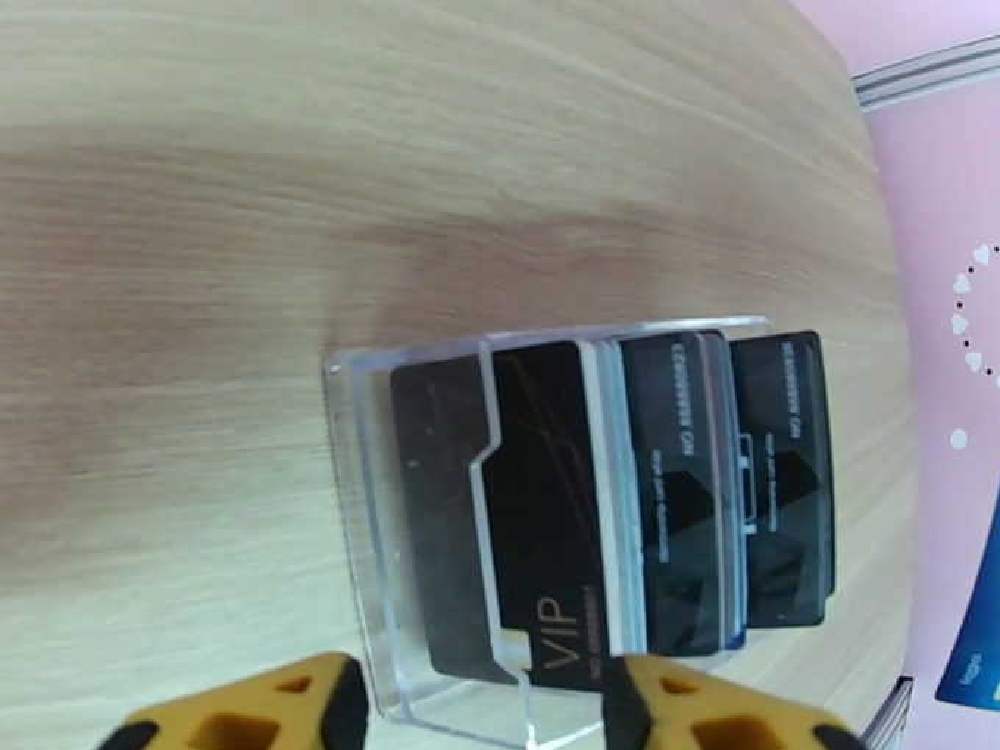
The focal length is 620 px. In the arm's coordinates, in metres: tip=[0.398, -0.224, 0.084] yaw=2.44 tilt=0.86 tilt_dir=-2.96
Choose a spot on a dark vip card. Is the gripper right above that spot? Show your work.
Dark vip card: at (778, 369)
Going straight down, the gripper lands at: (308, 597)
Offset right in the picture ≈ 0.104 m
Offset up in the picture ≈ 0.060 m
Picture right, in the arm's axes = (cos(yaw), sin(yaw)) = (cos(2.44), sin(2.44)) = (-0.764, 0.645)
Picture up, in the arm's axes = (-sin(yaw), cos(yaw)) = (-0.645, -0.764)
Move = offset right * picture right + offset up * picture up = 0.104 * (-0.764, 0.645) + 0.060 * (-0.645, -0.764) = (-0.118, 0.021) m
New position = tip + move = (0.398, -0.224) + (-0.118, 0.021) = (0.280, -0.203) m
Length of the move = sqrt((-0.118)^2 + 0.021^2) = 0.120 m
Lined up (within 0.02 m)? 0.120 >= 0.02, so no
